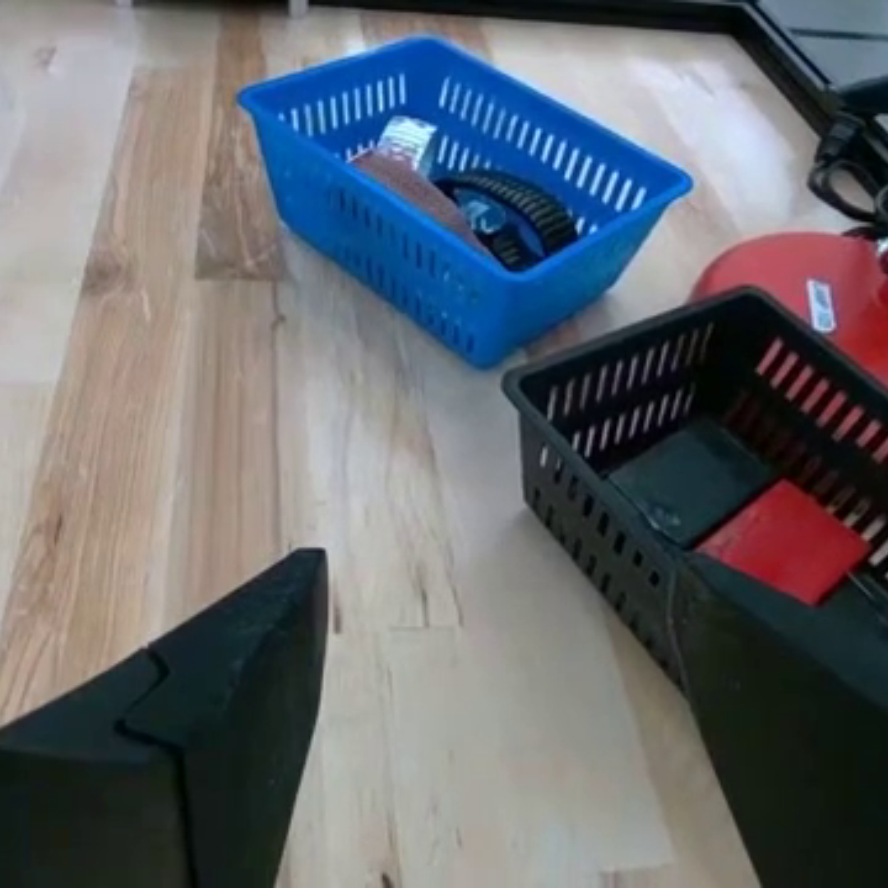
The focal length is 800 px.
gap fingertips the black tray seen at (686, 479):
17.6 centimetres
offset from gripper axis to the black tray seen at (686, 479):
right by 7.6 centimetres and down by 4.8 centimetres
